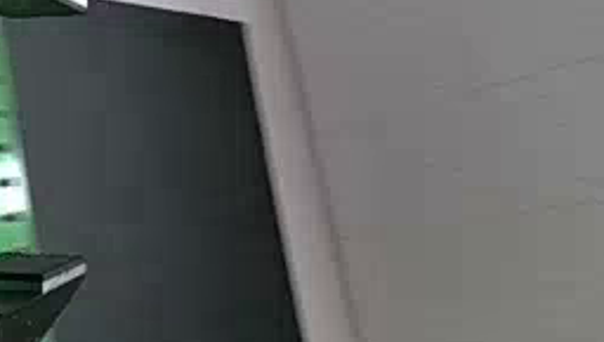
[request] the camera and the spot at pixel (494, 152) less than 300 centimetres apart? Reply YES or NO.
[reply] YES
[request] Give an estimate of the distance between the spot at pixel (482, 45) and the spot at pixel (255, 189). No need to be exact. Don't use digits.
[reply] sixty-two centimetres
[request] Taking depth into account, what's the distance between the spot at pixel (317, 123) and the spot at pixel (171, 281)? No need to be exact. Don't use digits.
[reply] sixty-six centimetres
[request] From where this photo was taken, how far away is the spot at pixel (397, 126)? No need to be exact. Don't use digits.
[reply] one hundred thirty centimetres
